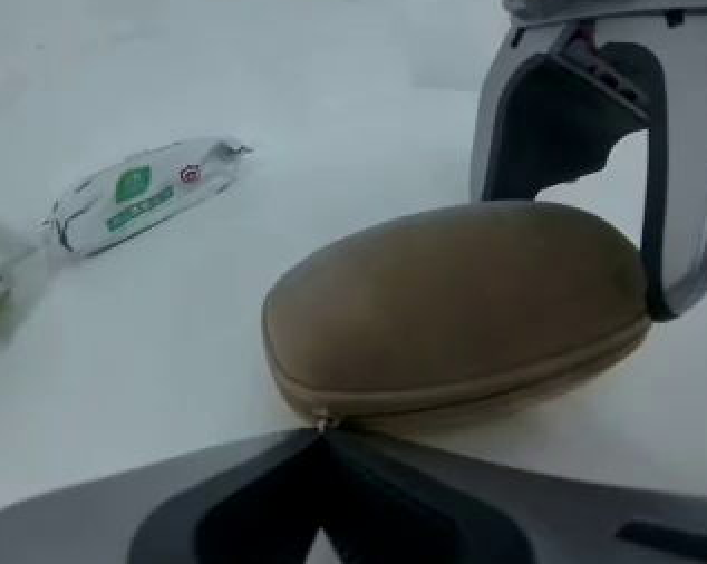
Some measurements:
Measure how much further back pixel (175, 54) is relative to the white-and-green wipes packet seen at (148, 195).
Answer: 40 millimeters
What depth does the camera see pixel (596, 413) at?
Answer: 130 millimeters
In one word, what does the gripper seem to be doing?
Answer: grasping
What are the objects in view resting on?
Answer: a plain white surface
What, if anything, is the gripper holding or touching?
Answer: a brown zippered case
Of pixel (395, 308) and pixel (335, 1), which has the smaller depth?
Answer: pixel (395, 308)
Depth reading at pixel (297, 152)?
Answer: 350 millimeters
